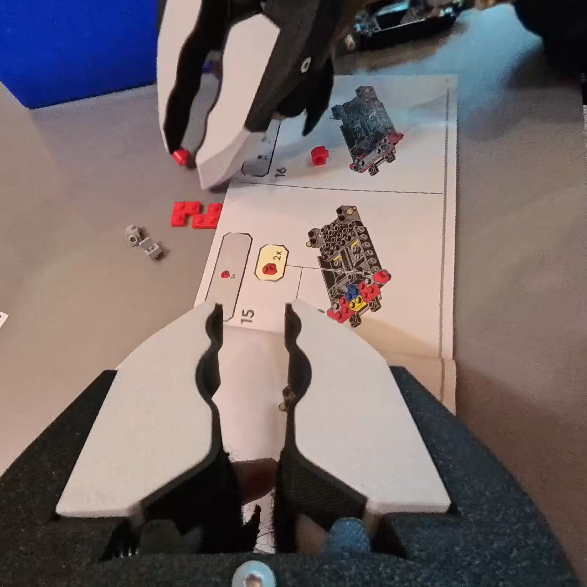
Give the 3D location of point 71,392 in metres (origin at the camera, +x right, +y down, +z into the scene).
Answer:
(-0.113, 0.051, 0.171)

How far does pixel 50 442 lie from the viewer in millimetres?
68

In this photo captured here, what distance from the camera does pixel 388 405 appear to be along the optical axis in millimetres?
83

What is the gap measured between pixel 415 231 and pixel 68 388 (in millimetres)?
198

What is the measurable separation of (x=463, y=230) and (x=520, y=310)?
5.0 centimetres

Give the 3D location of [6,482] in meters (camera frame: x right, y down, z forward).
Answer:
(-0.053, 0.035, 0.059)

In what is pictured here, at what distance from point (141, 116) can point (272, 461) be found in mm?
247

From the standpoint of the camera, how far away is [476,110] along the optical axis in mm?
246

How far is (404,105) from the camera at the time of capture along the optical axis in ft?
0.820

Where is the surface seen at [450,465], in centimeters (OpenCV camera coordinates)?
(2.9, 3.3, 7.0)

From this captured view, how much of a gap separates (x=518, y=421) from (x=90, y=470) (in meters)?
0.166

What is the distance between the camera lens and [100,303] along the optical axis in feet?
0.640

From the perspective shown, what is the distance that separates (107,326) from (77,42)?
0.189 meters

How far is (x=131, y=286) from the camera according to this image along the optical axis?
199mm

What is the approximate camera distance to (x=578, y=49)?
0.799 feet

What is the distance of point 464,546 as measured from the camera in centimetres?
5.7

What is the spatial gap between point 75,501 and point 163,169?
0.722ft

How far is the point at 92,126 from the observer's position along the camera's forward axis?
262 mm
